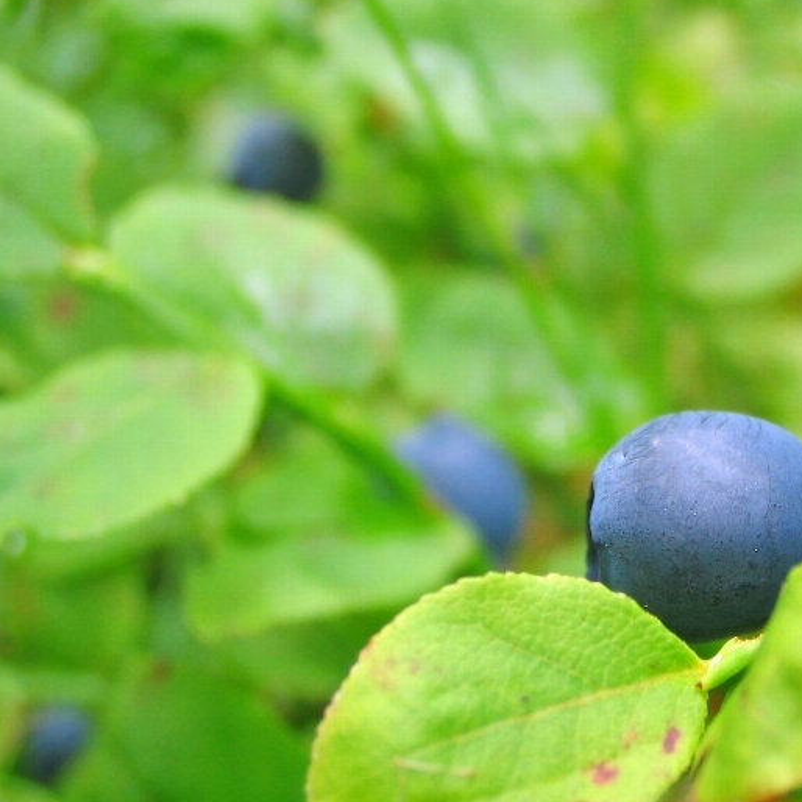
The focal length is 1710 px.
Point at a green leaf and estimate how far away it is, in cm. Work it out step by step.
Pixel: (503, 724)
Edges: (309, 790), (696, 659)
Size in the image = √((696 − 309)² + (790 − 659)²) = 409 px
Physical size ≈ 1.1 cm
Distance = focal length × physical size ÷ size in the image = 1710 × 1.1 ÷ 409 = 4.6 cm
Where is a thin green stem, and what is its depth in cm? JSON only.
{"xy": [634, 147], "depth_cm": 10.6}
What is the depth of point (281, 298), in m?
0.089
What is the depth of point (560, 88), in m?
0.116
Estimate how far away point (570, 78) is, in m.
0.117
